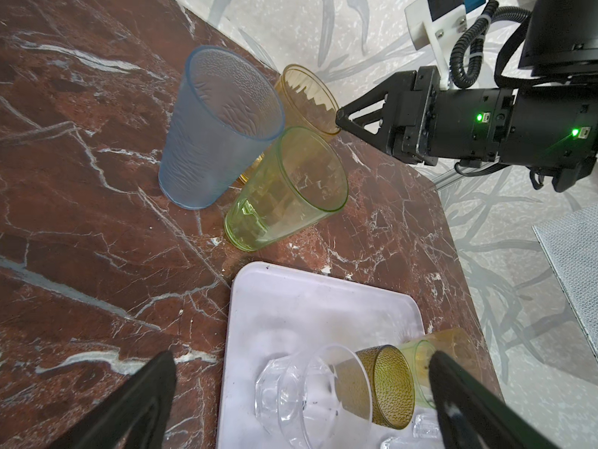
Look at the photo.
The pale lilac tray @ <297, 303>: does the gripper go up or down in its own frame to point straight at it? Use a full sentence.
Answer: In the end effector's frame, pointing straight at the pale lilac tray @ <297, 303> requires the gripper to move down.
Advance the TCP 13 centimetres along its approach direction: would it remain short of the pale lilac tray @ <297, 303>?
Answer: yes
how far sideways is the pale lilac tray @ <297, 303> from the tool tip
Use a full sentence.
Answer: The horizontal offset in the image from the tool tip to the pale lilac tray @ <297, 303> is 0.9 centimetres left.
